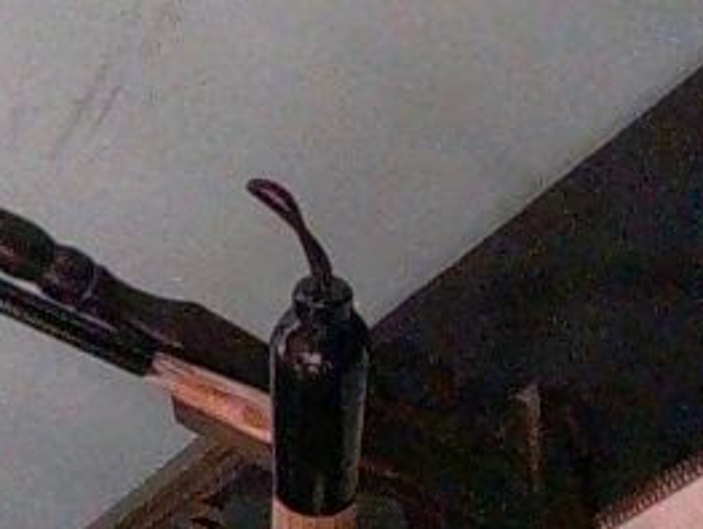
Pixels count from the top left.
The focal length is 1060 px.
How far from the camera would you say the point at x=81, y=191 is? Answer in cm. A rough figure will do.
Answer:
That's 43 centimeters.
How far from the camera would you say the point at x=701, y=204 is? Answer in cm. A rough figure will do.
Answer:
That's 32 centimeters.
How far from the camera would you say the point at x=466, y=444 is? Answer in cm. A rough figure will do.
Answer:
That's 29 centimeters.
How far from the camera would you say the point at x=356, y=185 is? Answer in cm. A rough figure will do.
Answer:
That's 42 centimeters.
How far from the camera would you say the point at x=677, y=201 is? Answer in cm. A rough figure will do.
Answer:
That's 33 centimeters.
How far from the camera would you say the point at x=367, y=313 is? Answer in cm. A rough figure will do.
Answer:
That's 48 centimeters.
